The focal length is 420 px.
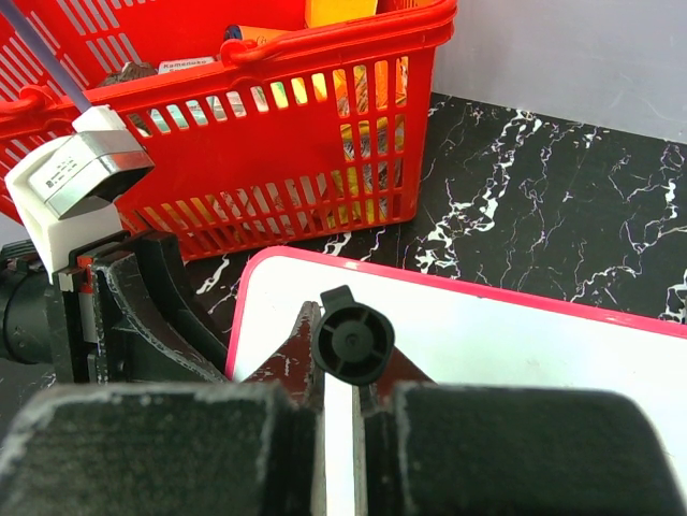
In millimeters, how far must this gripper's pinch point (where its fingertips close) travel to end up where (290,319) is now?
96

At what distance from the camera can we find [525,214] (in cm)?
45.9

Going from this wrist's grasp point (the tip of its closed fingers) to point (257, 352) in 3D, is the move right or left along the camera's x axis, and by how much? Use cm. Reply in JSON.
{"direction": "left", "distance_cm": 5.1}

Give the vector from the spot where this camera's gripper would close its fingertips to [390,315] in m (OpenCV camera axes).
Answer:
(0.024, 0.008, 0.071)

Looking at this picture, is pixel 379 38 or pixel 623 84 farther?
pixel 623 84

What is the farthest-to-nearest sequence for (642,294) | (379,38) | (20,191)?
(642,294)
(379,38)
(20,191)

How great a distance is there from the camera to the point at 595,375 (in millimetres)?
189

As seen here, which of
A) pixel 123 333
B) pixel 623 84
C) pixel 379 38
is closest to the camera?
pixel 123 333

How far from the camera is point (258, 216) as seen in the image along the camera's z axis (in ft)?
1.418

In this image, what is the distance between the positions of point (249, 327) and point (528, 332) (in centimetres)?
15.1

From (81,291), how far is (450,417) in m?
0.225

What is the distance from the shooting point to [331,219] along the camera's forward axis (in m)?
0.466

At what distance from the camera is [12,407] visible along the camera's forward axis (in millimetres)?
425

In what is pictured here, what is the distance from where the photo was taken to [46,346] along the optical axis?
0.221 metres

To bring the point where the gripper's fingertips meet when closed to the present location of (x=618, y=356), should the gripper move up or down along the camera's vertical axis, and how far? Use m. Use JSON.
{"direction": "down", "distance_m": 0.023}

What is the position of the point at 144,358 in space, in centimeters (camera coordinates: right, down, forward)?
(-10.9, 5.1, 22.4)

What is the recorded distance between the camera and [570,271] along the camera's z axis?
410mm

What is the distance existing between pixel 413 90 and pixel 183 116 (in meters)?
0.182

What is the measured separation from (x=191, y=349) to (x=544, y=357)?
18.4cm

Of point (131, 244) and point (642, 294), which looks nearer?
point (131, 244)

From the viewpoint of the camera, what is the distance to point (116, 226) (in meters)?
0.242

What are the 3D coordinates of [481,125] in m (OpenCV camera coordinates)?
(0.177, -0.182, 0.555)

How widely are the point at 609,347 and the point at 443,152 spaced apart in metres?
0.393

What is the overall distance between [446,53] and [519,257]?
30.6cm

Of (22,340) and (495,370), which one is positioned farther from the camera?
(22,340)

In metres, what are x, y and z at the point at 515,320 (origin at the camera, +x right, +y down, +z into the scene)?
(0.081, 0.028, 0.201)

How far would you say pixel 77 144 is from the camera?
0.185m
